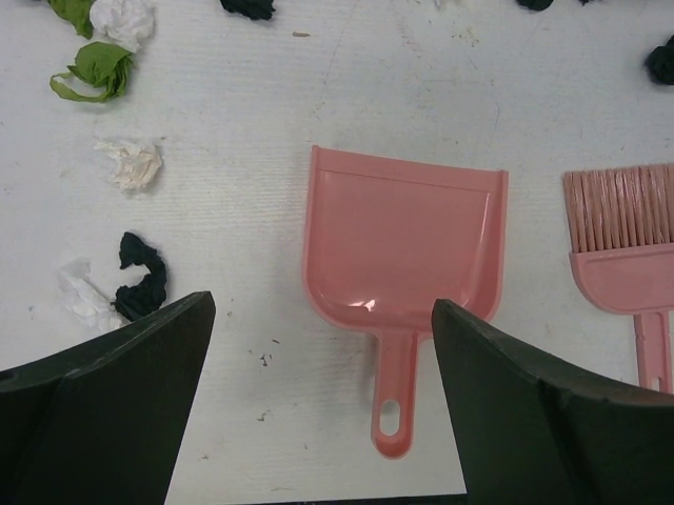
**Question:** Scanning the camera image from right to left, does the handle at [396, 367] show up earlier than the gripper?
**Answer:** Yes.

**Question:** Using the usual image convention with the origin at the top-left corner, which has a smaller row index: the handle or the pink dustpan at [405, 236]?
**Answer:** The pink dustpan.

